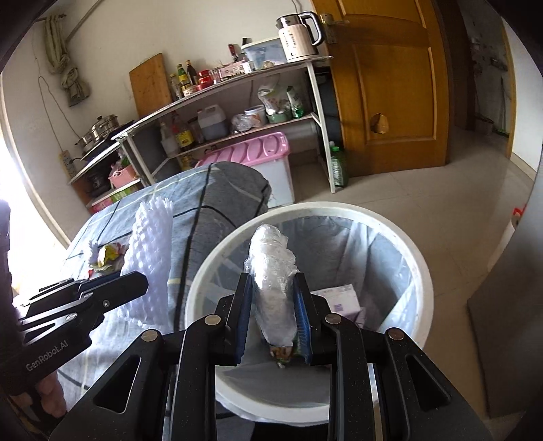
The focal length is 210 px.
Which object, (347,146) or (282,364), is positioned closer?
(282,364)

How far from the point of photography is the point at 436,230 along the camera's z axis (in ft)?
2.428

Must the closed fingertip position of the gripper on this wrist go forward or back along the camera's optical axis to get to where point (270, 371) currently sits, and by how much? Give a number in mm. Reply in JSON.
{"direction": "forward", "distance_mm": 59}

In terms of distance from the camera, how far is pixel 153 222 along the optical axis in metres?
0.155

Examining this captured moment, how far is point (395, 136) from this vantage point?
0.976 meters

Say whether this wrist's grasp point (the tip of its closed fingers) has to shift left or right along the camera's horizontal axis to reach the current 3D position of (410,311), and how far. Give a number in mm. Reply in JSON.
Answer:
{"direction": "right", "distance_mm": 125}

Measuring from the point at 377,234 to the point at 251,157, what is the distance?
2.823ft

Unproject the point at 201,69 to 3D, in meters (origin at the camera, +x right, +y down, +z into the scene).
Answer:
(-0.444, -1.028, 1.004)

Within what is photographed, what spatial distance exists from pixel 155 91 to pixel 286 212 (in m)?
1.421

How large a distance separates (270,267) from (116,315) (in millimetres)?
247

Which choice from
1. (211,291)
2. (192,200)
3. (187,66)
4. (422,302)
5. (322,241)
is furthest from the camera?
(187,66)

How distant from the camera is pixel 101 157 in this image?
0.896m

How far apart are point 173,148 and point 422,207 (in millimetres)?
1526

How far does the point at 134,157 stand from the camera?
0.959 m

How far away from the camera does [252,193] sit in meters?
0.509

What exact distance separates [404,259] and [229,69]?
1312mm

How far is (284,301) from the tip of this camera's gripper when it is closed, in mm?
27

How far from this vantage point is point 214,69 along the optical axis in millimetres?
963

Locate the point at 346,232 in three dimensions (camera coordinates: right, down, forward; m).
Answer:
(0.097, 0.006, 0.255)

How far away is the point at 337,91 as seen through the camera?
865 mm

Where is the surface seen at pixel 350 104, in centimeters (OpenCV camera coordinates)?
(42.4, -65.3, 90.2)

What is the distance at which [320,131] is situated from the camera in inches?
45.51

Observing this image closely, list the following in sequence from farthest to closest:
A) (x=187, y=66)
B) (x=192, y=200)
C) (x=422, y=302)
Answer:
(x=187, y=66) > (x=192, y=200) > (x=422, y=302)

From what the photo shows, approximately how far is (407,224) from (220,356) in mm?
1008

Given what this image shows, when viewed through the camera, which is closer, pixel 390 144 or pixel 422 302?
pixel 422 302

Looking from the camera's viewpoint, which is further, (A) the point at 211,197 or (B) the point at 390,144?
(B) the point at 390,144

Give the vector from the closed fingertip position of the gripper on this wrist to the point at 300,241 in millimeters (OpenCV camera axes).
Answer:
(41, -18, 159)
